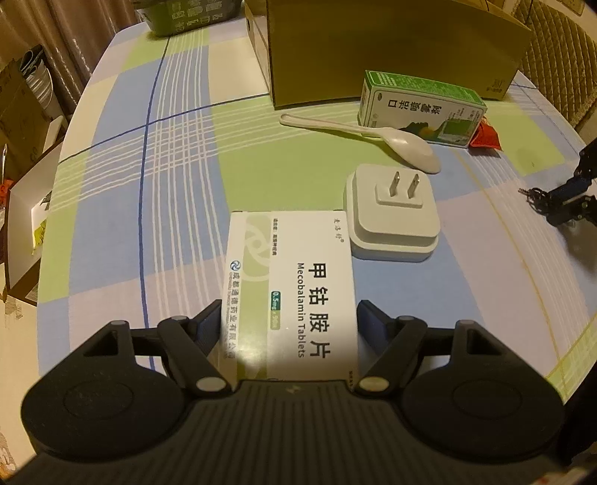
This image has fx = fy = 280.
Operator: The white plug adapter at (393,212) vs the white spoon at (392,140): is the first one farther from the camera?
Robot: nope
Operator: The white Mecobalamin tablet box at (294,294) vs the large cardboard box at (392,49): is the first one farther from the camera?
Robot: nope
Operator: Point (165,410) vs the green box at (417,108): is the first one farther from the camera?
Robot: nope
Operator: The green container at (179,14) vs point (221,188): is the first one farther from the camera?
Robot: yep
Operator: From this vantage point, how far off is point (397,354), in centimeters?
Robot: 7.4 centimeters
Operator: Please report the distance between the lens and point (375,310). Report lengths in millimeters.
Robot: 128 millimeters
